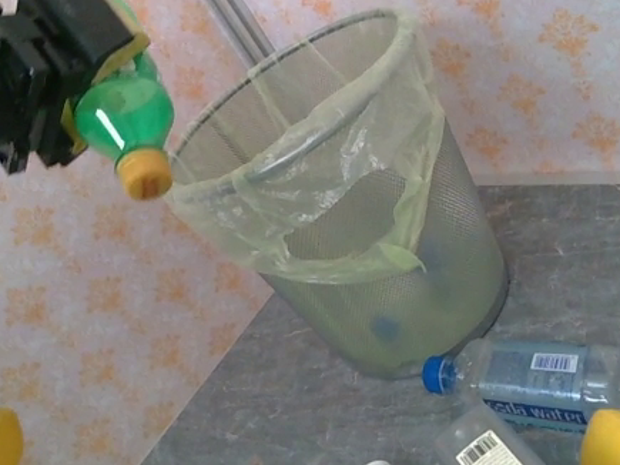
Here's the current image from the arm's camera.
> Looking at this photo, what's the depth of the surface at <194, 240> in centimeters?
The camera is 80.0 cm from the surface at <194, 240>.
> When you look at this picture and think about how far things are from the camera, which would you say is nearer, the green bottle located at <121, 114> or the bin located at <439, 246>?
I'd say the green bottle.
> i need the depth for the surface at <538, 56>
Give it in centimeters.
59.2 cm.
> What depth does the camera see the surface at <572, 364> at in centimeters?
Close to 40.8 cm.
